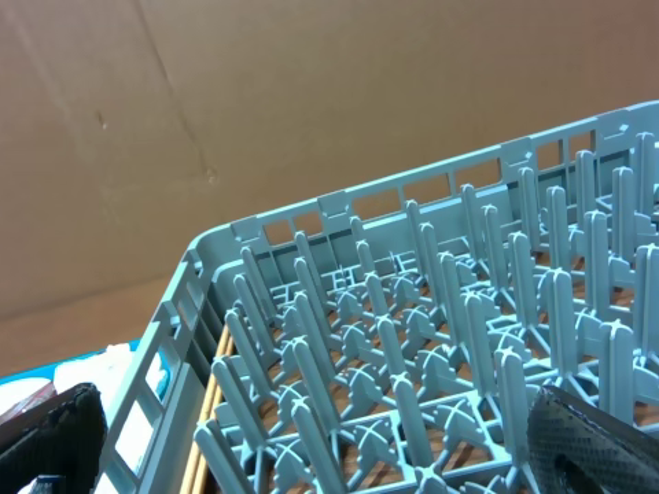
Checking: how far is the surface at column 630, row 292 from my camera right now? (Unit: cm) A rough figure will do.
Depth: 36 centimetres.
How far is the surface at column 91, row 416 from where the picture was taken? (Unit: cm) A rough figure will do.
Around 9 centimetres.
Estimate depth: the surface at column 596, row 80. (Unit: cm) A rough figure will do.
The surface at column 596, row 80 sits about 57 centimetres away.
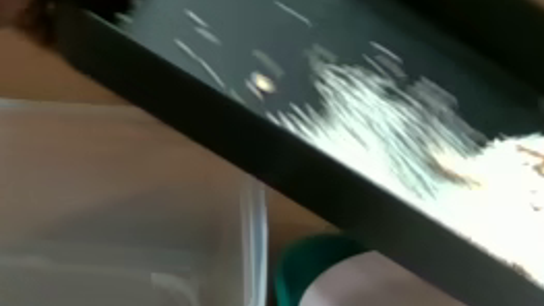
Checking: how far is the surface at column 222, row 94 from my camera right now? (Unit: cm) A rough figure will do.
Depth: 27 centimetres.
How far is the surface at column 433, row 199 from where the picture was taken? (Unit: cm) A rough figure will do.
Around 33 centimetres.
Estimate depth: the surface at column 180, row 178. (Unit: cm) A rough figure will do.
The surface at column 180, row 178 sits about 37 centimetres away.
